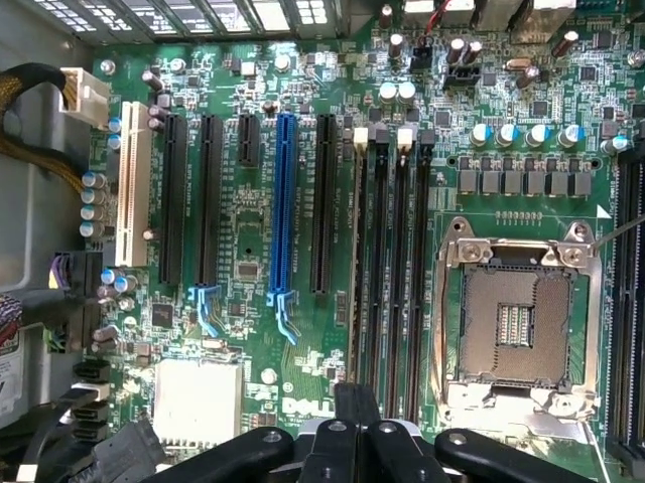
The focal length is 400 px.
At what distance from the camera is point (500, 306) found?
193mm

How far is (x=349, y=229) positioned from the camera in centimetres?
20.4

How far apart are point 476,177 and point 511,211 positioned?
25 mm

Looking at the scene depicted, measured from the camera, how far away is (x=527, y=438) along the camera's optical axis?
192 mm

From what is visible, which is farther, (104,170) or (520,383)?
(104,170)

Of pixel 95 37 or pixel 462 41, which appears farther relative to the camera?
pixel 95 37

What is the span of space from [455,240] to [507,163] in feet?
0.150

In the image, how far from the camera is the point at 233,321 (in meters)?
0.212

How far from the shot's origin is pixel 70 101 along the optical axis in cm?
19.4

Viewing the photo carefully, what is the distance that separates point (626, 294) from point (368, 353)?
0.124m

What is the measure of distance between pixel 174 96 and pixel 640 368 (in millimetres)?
271

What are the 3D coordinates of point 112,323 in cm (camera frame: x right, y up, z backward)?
(-11.8, -4.4, -22.1)

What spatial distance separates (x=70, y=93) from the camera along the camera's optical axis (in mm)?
192

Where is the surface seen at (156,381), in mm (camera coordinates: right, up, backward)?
(-87, -71, -207)

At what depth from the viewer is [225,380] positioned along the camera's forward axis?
20.4cm

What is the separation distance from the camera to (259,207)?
0.211m

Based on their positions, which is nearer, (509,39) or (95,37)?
(509,39)

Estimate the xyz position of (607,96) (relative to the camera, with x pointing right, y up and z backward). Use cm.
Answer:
(13.7, 7.2, -18.8)

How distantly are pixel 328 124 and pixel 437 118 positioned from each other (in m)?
0.055

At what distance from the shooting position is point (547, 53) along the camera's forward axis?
0.192 meters

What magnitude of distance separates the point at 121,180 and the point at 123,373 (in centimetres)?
10.7
